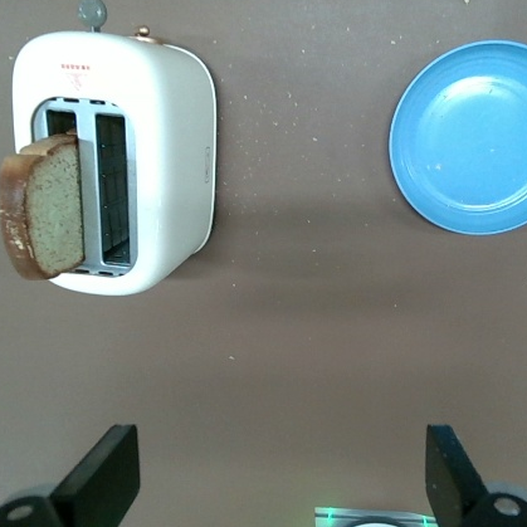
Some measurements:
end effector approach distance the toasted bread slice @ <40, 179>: 20.0 centimeters
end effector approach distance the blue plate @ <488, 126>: 36.5 centimeters
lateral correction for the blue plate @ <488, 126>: right
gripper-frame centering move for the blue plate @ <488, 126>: 19.3 centimeters to the right / 16.2 centimeters up
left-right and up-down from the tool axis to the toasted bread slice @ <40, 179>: 19.1 centimeters to the left / 9.7 centimeters up
